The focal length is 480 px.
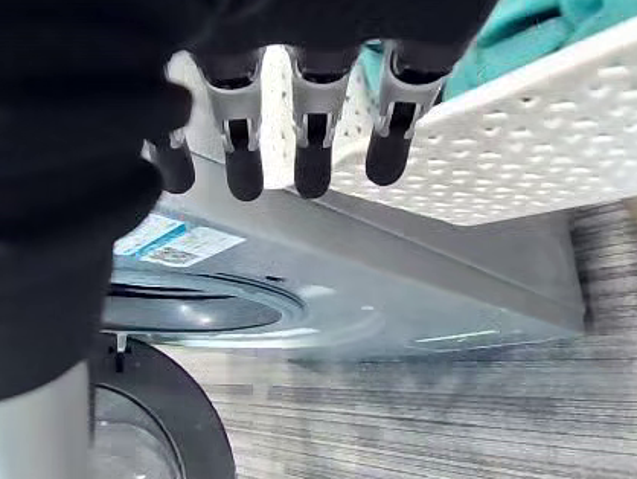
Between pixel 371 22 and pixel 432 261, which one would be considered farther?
pixel 432 261

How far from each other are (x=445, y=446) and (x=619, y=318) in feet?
0.956

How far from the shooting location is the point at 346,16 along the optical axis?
7.4cm

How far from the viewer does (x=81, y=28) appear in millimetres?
46

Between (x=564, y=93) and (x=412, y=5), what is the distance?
0.096 metres

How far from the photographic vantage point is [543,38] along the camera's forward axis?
9.28 inches

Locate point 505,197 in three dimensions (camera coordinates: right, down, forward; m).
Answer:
(0.082, -0.018, 0.232)

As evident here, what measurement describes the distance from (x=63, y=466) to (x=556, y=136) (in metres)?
0.174

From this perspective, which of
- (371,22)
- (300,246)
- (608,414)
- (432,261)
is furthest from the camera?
(608,414)

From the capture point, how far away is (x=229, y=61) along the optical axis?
106 mm

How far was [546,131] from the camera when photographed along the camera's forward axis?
17.4 centimetres

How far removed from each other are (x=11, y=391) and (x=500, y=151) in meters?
0.176

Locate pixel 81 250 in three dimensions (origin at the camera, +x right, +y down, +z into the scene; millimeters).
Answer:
(-30, 1, 57)

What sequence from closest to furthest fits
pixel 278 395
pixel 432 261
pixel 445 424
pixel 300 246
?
1. pixel 300 246
2. pixel 432 261
3. pixel 445 424
4. pixel 278 395

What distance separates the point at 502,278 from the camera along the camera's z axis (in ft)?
1.491

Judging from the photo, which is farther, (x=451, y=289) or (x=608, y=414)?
(x=608, y=414)

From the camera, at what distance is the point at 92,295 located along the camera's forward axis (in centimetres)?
6.4

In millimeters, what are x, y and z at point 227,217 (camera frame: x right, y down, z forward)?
(-44, -11, 228)

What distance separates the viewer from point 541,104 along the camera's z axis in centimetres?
15.8

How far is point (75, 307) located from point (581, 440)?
0.672 m

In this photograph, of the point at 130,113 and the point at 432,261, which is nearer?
the point at 130,113

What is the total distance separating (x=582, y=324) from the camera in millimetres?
600

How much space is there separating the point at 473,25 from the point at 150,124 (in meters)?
0.054
